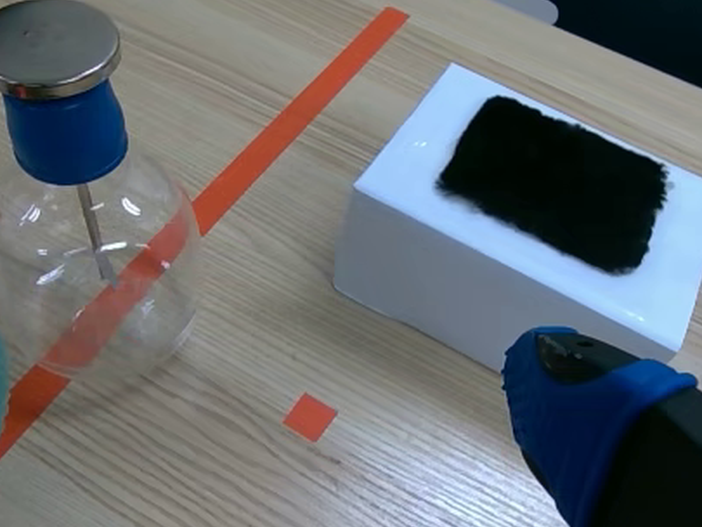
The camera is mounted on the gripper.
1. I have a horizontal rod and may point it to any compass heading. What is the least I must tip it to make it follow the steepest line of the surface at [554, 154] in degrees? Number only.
5
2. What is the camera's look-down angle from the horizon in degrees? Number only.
52
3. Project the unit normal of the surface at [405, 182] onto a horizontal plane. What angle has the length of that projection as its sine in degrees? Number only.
2
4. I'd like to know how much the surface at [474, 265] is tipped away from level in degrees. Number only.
89
